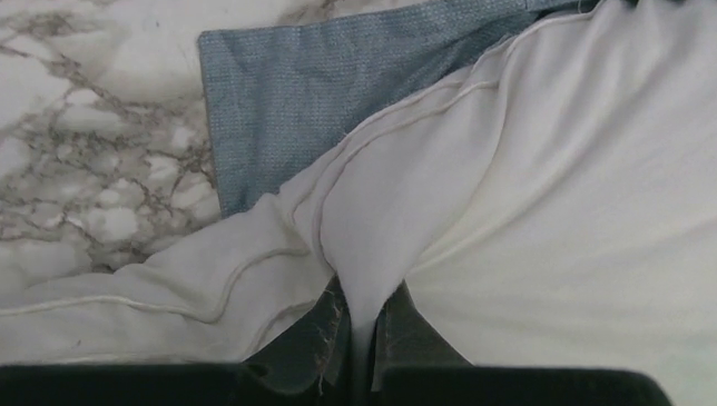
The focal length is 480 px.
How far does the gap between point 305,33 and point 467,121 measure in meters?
0.200

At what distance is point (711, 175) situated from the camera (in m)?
0.187

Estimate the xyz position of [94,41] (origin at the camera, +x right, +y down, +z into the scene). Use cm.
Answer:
(-16.6, -10.1, 31.7)

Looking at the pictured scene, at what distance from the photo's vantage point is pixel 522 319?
164 millimetres

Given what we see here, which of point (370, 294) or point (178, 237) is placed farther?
point (178, 237)

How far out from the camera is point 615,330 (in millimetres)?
168

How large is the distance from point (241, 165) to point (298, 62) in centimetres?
8.1

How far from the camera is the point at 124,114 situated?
1.056 feet

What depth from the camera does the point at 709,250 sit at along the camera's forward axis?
179 millimetres

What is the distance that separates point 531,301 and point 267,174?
216mm

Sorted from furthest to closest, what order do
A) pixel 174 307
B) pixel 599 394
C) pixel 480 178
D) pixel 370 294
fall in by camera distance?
pixel 174 307, pixel 480 178, pixel 370 294, pixel 599 394

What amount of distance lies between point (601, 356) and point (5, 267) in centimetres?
33.3

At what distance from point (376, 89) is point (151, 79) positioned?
0.147 meters

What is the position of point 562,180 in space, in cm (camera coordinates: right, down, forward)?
(8.0, -0.9, 18.2)

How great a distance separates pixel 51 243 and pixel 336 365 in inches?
11.76

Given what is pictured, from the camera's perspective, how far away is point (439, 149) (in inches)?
6.55

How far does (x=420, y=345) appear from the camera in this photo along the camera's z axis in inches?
3.35

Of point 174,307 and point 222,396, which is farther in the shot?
point 174,307

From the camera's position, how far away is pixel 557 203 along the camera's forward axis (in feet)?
0.583

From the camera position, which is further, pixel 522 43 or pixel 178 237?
pixel 178 237

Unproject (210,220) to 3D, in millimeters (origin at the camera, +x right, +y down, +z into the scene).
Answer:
(-100, 12, 337)

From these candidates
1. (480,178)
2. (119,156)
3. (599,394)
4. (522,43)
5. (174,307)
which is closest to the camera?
(599,394)

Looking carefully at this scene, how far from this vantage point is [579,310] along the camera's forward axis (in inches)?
6.59
